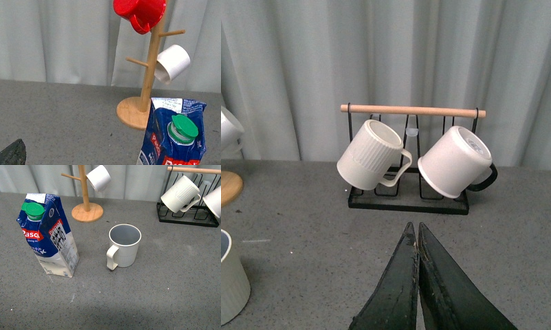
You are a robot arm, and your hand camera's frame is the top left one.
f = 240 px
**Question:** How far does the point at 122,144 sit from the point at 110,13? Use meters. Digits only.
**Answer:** 0.332

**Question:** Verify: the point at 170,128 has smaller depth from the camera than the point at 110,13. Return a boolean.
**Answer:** True

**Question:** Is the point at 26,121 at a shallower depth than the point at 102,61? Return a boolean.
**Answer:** True

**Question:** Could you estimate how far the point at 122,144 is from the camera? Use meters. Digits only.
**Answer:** 0.493

